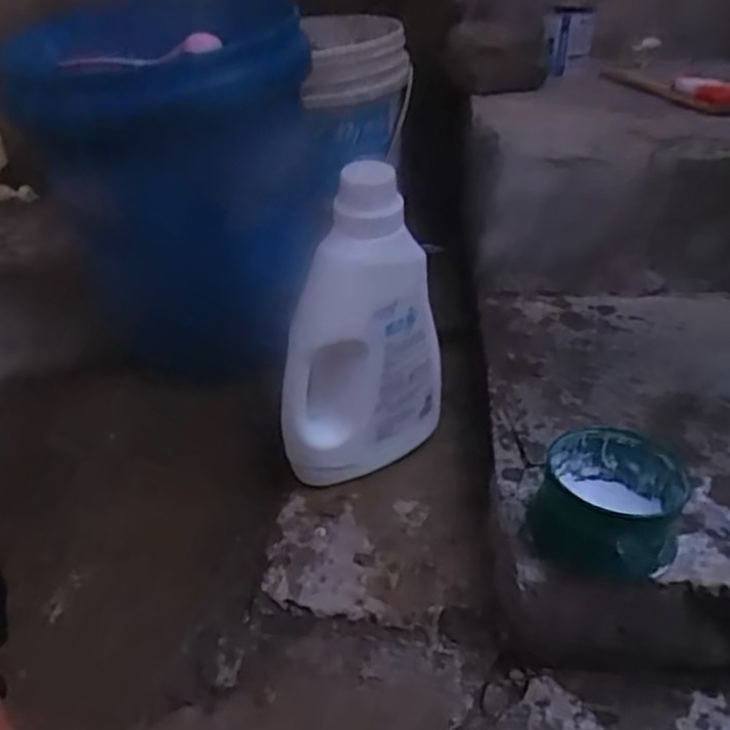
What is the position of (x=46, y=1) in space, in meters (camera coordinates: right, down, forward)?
(-0.513, -0.582, 1.226)

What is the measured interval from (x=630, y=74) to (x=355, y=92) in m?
0.387

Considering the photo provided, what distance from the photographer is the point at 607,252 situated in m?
0.917

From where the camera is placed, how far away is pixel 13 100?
766 mm

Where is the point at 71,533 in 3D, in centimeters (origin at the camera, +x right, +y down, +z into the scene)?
(-28.0, 16.0, 69.8)

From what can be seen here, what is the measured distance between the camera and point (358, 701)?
582 mm

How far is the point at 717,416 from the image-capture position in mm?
718

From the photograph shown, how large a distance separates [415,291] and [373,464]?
17.5cm

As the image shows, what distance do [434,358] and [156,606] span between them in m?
0.345

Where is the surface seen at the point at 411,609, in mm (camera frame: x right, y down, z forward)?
(38, 204, 617)

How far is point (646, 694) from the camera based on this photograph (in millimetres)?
599

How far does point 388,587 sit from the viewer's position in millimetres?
631

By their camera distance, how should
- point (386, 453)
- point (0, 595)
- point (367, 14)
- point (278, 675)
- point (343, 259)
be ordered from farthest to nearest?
point (367, 14) → point (386, 453) → point (343, 259) → point (278, 675) → point (0, 595)

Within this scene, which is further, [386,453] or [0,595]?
[386,453]

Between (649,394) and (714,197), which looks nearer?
(649,394)

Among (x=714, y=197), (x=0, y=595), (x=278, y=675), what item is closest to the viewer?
(x=0, y=595)

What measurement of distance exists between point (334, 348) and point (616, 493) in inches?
10.40

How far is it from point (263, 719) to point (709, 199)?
0.719 meters

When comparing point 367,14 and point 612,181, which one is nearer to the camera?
point 612,181

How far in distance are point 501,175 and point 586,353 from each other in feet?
0.807

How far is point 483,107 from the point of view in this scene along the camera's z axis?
3.444ft

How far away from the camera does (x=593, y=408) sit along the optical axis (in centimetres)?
72.7

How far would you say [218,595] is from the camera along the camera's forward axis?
64.5 cm
